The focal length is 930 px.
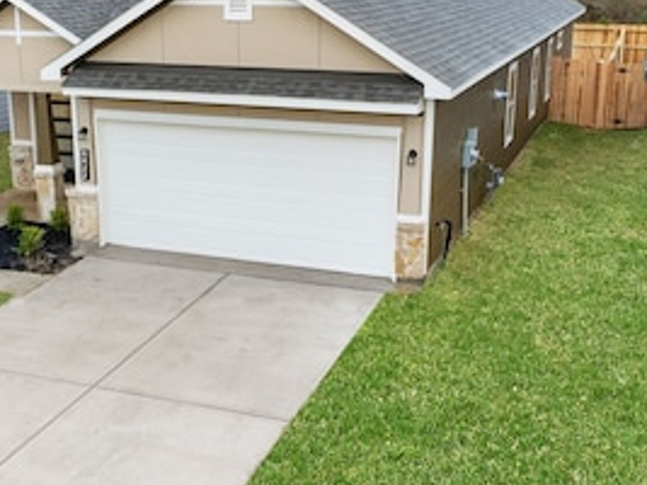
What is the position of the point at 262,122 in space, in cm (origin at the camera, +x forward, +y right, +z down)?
(1248, -83, -161)

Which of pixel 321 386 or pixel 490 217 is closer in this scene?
pixel 321 386

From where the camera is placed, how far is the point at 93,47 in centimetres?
1283

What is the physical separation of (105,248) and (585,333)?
6.92 m

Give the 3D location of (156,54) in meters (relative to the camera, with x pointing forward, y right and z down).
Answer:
(12.78, -2.32, -2.60)

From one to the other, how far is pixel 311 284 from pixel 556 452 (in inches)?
191

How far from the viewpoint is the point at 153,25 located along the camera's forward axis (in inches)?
497

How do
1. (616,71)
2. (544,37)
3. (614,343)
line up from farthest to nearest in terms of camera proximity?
1. (616,71)
2. (544,37)
3. (614,343)

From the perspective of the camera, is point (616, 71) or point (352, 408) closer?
point (352, 408)

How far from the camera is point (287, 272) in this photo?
12.8 metres

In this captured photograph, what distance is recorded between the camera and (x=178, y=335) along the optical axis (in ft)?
35.2

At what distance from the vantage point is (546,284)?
490 inches

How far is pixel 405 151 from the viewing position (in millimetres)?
12089

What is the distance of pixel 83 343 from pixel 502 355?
185 inches

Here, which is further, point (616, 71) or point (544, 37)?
point (616, 71)

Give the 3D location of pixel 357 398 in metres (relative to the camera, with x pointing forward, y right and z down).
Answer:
(9.25, 0.32, 1.55)

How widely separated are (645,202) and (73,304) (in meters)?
10.2

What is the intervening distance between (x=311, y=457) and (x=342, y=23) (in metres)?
5.74

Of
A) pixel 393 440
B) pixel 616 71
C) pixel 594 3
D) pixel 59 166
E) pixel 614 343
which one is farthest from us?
pixel 594 3

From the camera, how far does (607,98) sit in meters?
24.0

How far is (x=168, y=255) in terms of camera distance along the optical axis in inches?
529

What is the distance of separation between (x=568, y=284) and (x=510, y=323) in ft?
5.65

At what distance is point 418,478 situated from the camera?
7.84 metres
